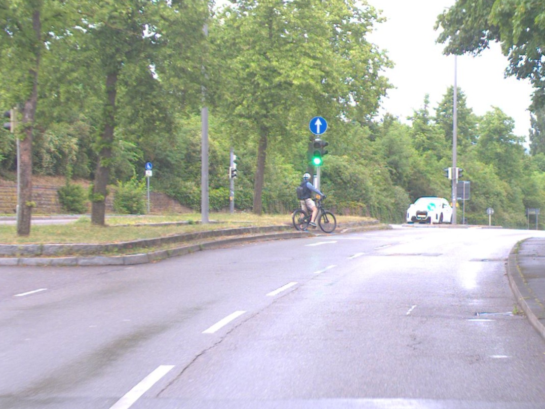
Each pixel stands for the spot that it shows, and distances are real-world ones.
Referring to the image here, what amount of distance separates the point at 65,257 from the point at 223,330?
12.3m

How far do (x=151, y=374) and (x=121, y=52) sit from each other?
25.5 m

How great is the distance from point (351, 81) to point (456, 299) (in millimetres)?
36356

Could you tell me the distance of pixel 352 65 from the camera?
195 ft

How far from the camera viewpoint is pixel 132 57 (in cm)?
3837

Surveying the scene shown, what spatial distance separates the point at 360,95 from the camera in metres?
68.6

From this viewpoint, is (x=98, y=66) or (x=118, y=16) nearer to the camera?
(x=118, y=16)

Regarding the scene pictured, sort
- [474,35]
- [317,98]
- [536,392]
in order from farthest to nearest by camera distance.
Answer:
1. [317,98]
2. [474,35]
3. [536,392]

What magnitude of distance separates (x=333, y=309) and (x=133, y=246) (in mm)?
11460

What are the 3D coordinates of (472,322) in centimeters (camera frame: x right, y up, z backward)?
(221, -129, -1909)

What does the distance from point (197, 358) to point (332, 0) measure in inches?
2054

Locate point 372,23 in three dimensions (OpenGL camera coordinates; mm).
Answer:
(3810, 6852, -66175)

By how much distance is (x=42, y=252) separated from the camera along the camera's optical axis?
97.7 feet

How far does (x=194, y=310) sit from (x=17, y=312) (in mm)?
2002

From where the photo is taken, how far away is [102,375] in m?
13.6

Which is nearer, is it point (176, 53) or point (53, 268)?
point (53, 268)

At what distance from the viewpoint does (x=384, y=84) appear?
65.3 meters

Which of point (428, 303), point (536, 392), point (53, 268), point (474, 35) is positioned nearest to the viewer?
point (536, 392)

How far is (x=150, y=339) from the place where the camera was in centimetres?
1627

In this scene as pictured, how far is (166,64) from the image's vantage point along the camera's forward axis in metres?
37.9

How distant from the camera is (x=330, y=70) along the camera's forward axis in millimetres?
57008

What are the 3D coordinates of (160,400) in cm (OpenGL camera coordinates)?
(-78, -135, -1209)
